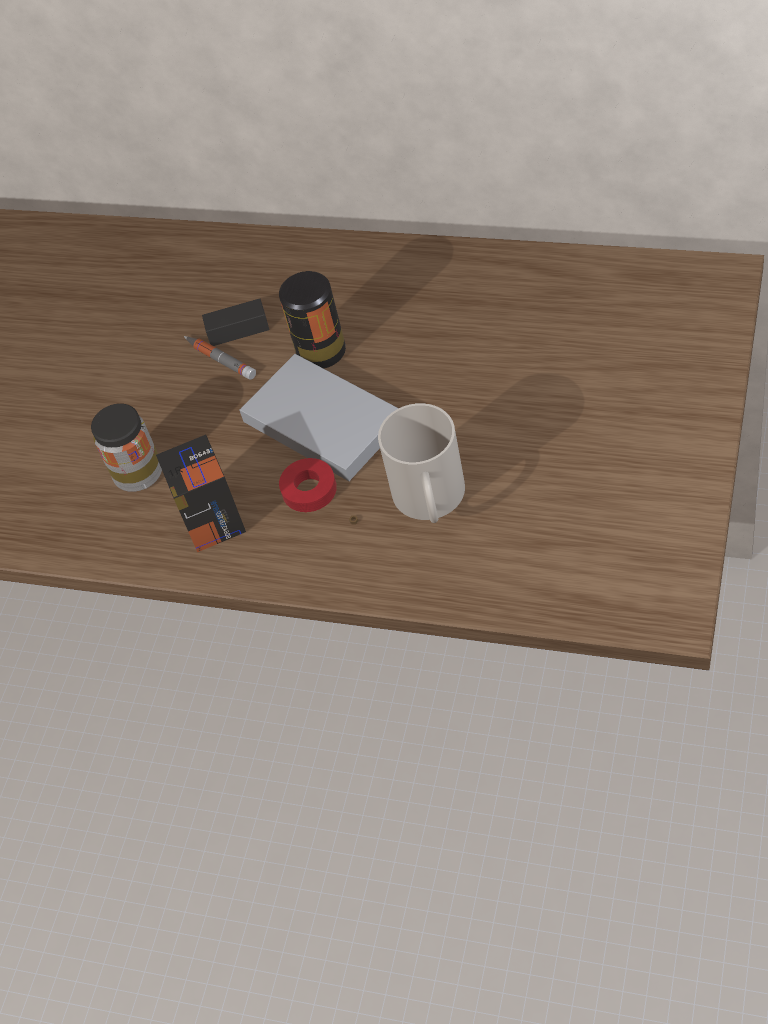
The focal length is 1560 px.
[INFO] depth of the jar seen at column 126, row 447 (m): 1.89
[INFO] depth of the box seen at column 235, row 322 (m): 2.06
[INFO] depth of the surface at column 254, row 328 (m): 2.08
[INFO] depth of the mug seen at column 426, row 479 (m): 1.78
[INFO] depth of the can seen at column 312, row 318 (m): 1.95
